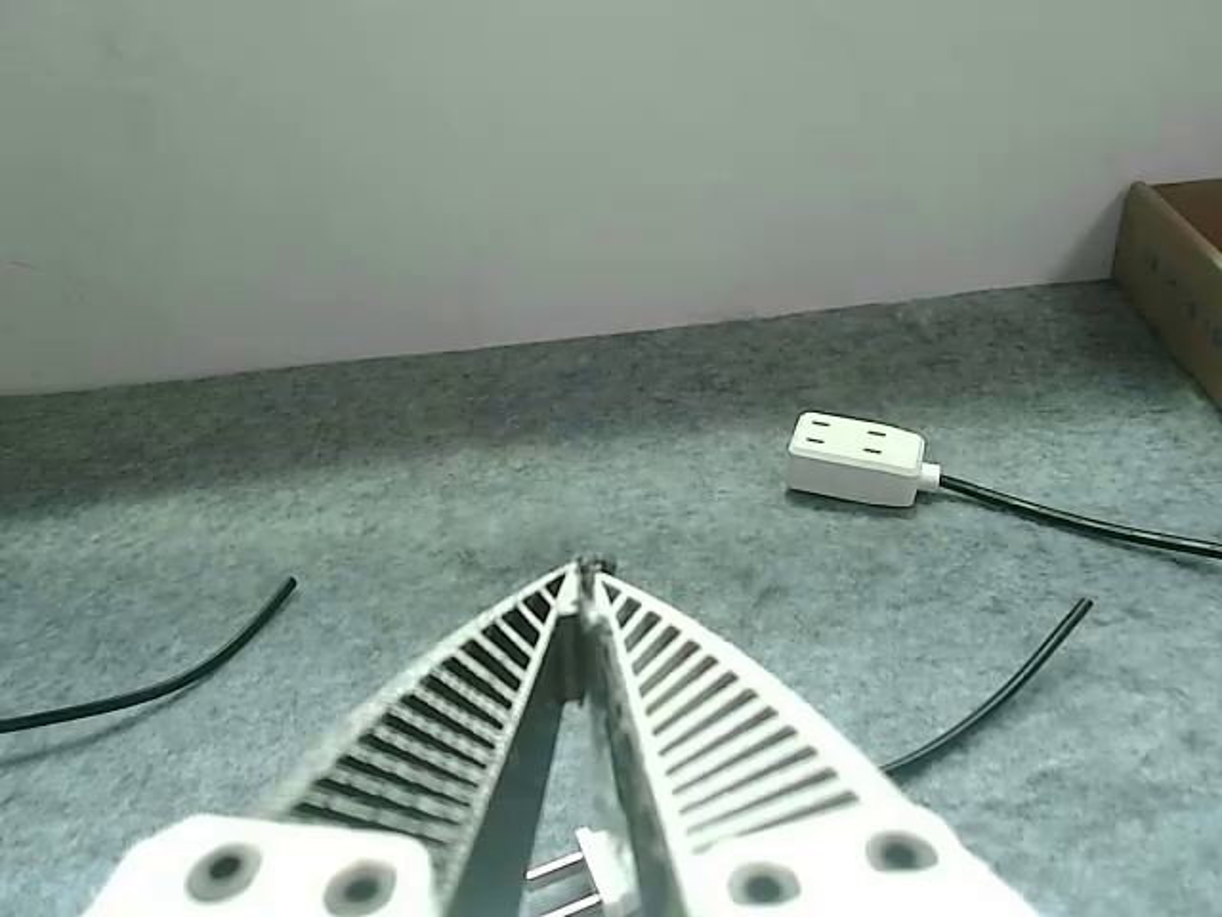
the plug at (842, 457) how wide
To fit around the plug at (842, 457), the fingers should spread 3.2 cm.
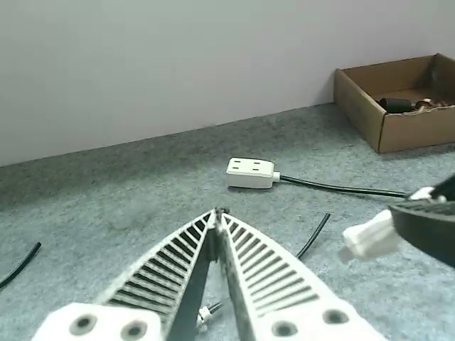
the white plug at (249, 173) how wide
To fit around the white plug at (249, 173), the fingers should spread 3.2 cm.
